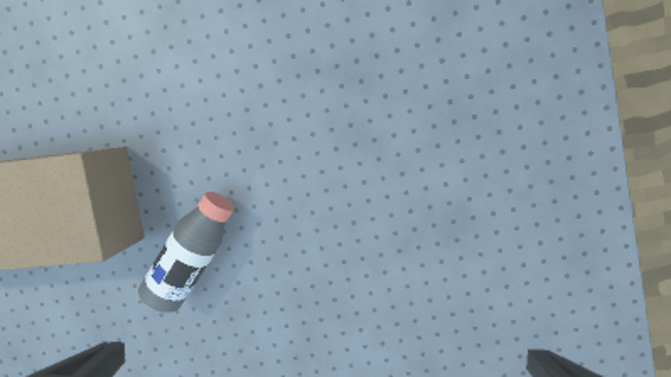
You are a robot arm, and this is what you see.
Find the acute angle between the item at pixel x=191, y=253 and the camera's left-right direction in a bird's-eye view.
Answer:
56 deg
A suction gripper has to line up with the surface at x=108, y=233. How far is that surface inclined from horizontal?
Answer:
90 deg
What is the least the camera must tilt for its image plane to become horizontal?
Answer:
12 deg
